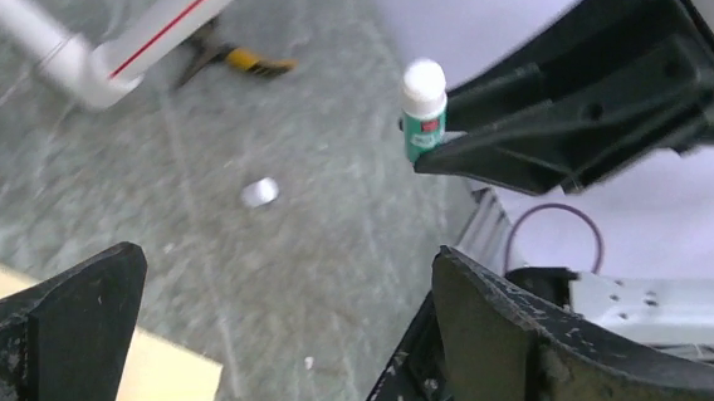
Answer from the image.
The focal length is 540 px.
[request] I'm curious how wide the green glue stick at x=425, y=79 is. (in cm) Digits only.
[reply] 1.7
[request] How far from the camera would you say the green glue stick at x=425, y=79 is, in cm? Digits only.
[reply] 21.9
